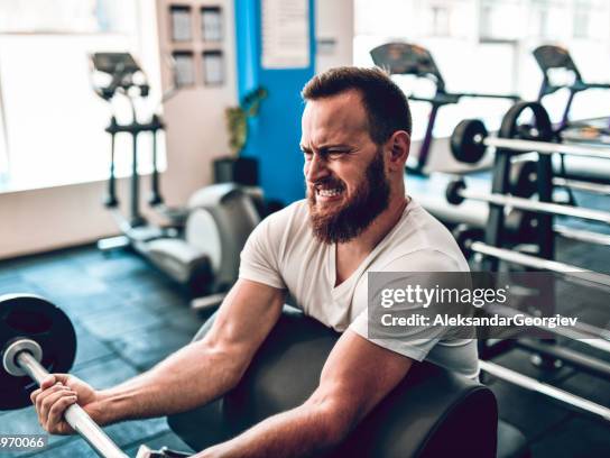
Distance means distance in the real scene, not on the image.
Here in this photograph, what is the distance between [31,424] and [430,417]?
5.17 ft

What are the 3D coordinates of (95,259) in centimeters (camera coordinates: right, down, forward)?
(-127, 19, 389)

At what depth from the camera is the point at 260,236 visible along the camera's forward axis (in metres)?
1.50

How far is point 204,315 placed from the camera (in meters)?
3.03

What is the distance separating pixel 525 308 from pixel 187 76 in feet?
9.19

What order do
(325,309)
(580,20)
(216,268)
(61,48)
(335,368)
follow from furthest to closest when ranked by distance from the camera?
(580,20) → (61,48) → (216,268) → (325,309) → (335,368)

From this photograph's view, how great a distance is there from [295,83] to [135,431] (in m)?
2.91

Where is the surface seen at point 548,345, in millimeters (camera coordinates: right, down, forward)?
(876, 417, 2293)

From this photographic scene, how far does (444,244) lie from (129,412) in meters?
0.76

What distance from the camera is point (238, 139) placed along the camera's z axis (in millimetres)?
4352

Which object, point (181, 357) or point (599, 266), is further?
point (599, 266)

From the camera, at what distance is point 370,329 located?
1198 millimetres

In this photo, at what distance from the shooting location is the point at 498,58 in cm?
663

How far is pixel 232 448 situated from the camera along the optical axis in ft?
3.64

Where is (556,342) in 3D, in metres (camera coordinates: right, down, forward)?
(0.93, 0.42, 2.36)

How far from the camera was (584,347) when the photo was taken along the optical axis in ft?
8.39

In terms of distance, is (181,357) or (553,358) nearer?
(181,357)

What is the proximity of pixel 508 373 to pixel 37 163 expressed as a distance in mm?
3183

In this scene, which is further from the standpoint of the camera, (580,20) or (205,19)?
(580,20)

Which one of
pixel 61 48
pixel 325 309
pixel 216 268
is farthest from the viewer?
pixel 61 48

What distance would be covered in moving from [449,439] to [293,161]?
352 cm

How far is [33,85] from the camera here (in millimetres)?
3886

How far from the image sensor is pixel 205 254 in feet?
10.4
